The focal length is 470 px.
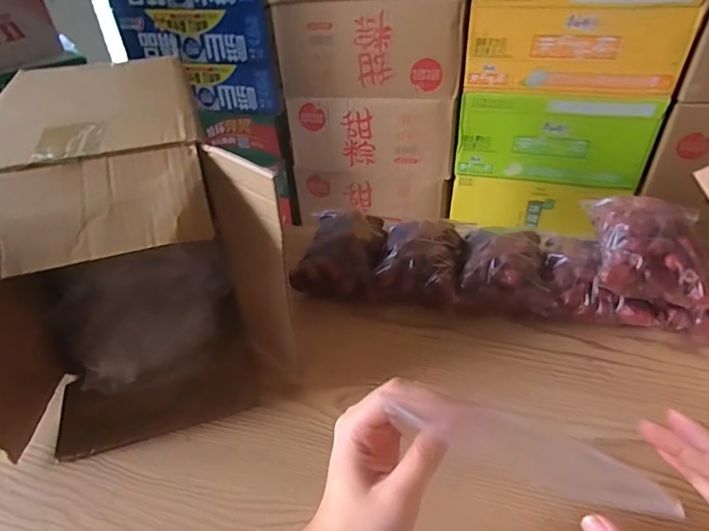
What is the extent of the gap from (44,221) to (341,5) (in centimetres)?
82.3

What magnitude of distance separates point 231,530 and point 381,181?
3.076 ft

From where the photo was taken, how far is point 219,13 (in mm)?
1068

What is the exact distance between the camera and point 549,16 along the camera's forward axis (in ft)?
2.964

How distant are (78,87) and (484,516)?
0.625m

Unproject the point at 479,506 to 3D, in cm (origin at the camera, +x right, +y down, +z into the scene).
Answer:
(10.4, 20.1, 39.8)

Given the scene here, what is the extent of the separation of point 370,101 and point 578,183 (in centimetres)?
51.2

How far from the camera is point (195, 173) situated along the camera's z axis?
390 mm

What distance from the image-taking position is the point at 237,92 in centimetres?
118.0

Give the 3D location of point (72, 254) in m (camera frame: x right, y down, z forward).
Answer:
(-0.211, -0.008, 0.342)

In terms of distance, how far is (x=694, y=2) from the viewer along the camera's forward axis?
82.5 cm

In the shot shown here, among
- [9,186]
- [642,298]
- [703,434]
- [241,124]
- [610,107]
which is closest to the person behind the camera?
[703,434]

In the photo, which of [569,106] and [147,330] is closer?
[147,330]

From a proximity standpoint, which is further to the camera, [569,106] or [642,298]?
[569,106]

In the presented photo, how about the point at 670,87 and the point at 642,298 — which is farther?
the point at 670,87

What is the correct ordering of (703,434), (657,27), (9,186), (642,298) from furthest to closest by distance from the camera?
(657,27) > (642,298) > (9,186) > (703,434)

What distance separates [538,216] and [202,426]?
3.129 feet

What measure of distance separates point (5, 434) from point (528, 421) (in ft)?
1.576

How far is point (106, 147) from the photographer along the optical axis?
0.395 metres

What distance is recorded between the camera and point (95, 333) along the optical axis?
48.1 cm

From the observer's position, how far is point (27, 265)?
332mm

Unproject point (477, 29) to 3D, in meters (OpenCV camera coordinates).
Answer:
(0.248, -0.479, 0.940)

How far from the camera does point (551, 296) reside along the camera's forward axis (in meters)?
0.540
